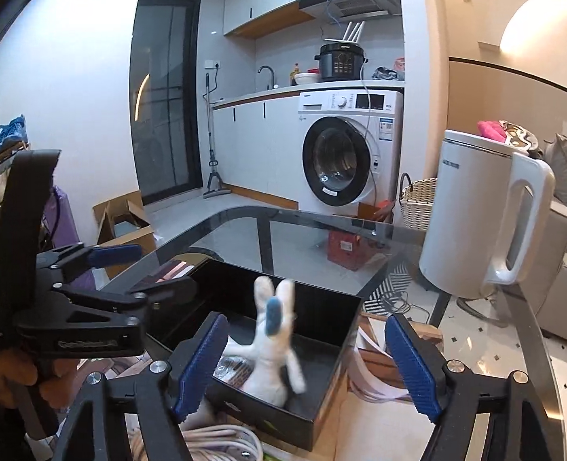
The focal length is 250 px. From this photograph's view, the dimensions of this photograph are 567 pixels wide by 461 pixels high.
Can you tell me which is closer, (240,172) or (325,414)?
(325,414)

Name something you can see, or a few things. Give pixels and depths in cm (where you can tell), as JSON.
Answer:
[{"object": "glass table", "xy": [295, 232]}, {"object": "white kettle", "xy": [485, 219], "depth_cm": 23.3}, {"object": "rabbit toy", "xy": [273, 349], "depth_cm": 18.5}, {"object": "black box", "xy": [328, 381]}]

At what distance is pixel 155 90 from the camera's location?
174.1 cm

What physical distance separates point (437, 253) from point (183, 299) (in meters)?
0.330

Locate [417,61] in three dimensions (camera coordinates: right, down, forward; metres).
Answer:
(0.582, -0.803, 0.826)

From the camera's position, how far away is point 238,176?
216.7 cm

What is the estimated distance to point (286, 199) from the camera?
181.4 centimetres

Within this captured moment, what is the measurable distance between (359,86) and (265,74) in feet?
4.837

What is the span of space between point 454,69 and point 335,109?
2.937 feet

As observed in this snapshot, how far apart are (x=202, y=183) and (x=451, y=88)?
2.275 metres

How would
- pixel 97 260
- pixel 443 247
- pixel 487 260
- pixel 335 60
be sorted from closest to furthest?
pixel 97 260 → pixel 487 260 → pixel 443 247 → pixel 335 60

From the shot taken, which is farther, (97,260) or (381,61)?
(381,61)

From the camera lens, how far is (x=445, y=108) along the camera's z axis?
1.133 metres

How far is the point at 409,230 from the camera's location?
485mm

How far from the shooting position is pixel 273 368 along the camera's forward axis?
0.604 ft

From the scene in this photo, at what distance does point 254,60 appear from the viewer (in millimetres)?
2212

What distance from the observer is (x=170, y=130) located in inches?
78.18

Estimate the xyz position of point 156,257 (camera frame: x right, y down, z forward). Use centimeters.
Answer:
(-25.0, 4.8, 44.0)
